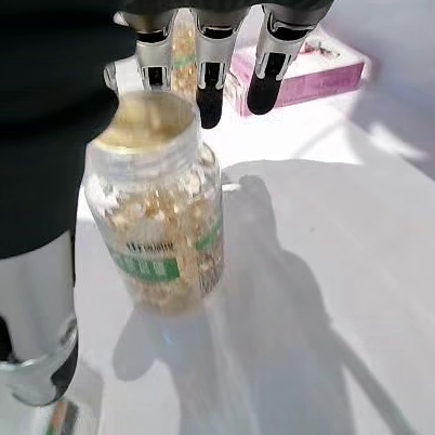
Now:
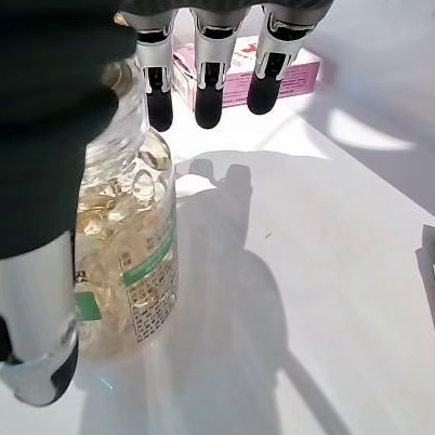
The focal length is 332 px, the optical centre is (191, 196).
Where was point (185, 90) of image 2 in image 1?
[233, 96]
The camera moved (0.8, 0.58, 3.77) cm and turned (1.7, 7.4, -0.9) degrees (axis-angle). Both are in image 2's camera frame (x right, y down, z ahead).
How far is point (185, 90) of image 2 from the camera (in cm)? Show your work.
Same point in image 1: (233, 96)
Lens distortion: small
With the camera's turn undone = (233, 96) rotated by (-1.7, -7.4, 0.9) degrees = (191, 108)
Parallax in y = 108 - 90 = 18 px
Pixels from centre = 108 - 196 = -88 px
Depth = (focal length · move down - pixels from centre · move ahead) / parallax = (332 · 0.58 - (-88) · 3.77) / 18 = (192.56 - (-331.76)) / 18 = 524.32 / 18 = 29.1 cm
